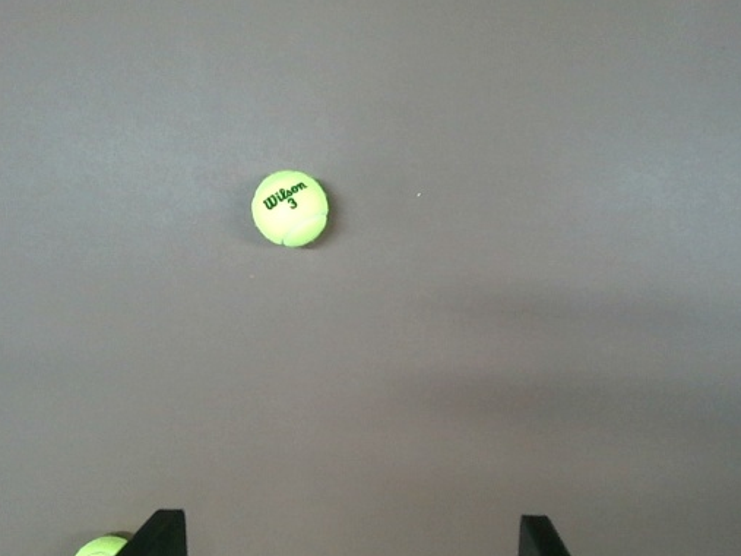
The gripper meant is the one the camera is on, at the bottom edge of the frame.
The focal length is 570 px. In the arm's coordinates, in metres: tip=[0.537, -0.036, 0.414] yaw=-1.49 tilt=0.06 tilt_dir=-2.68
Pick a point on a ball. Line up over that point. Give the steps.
Ball: at (288, 205)
Spot straight below the gripper: (370, 335)
Offset right in the picture ≈ -0.067 m
Offset up in the picture ≈ 0.126 m
Picture right, in the arm's axes = (cos(yaw), sin(yaw)) = (cos(-1.49), sin(-1.49)) = (0.081, -0.997)
Picture up, in the arm's axes = (-sin(yaw), cos(yaw)) = (0.997, 0.081)
Move = offset right × picture right + offset up × picture up = -0.067 × (0.081, -0.997) + 0.126 × (0.997, 0.081) = (0.120, 0.077) m
New position = tip + move = (0.537, -0.036) + (0.120, 0.077) = (0.657, 0.041) m
Length of the move = √(0.120² + 0.077²) = 0.143 m
Lined up before moving (within 0.02 m)? 0.143 ≥ 0.02, so no
